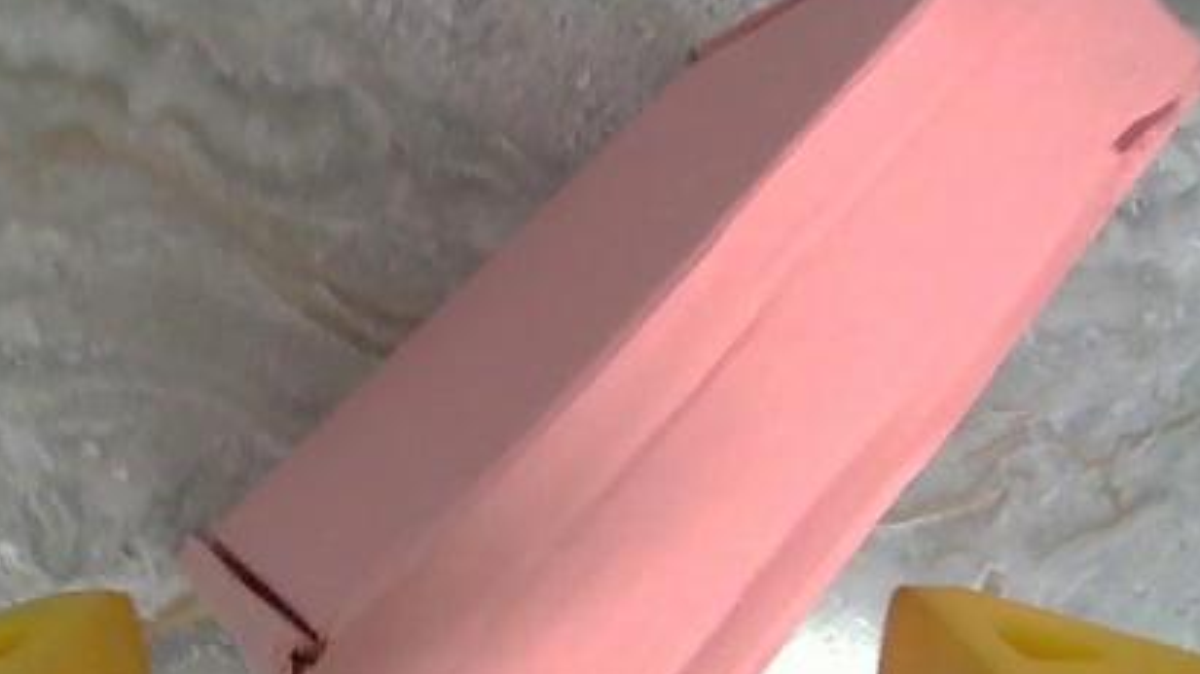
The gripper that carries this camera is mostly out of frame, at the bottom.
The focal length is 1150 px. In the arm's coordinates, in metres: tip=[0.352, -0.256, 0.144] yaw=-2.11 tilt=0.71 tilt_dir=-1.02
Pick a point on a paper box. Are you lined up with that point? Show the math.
Paper box: pixel (527, 567)
Going straight down, the gripper lands at: (416, 611)
Error right in the image ≈ 0.012 m
Error up in the image ≈ 0.004 m
Image right, in the arm's axes = (cos(yaw), sin(yaw)) = (cos(-2.11), sin(-2.11)) = (-0.513, -0.858)
Image up, in the arm's axes = (-sin(yaw), cos(yaw)) = (0.858, -0.513)
Move = error right · image right + error up · image up = 0.012 · (-0.513, -0.858) + 0.004 · (0.858, -0.513) = (-0.003, -0.012) m
Goal = tip + move = (0.352, -0.256) + (-0.003, -0.012) = (0.349, -0.268) m
Distance to move = √((-0.003)² + (-0.012)²) = 0.012 m
Lined up (within 0.02 m)? 0.012 < 0.02, so yes
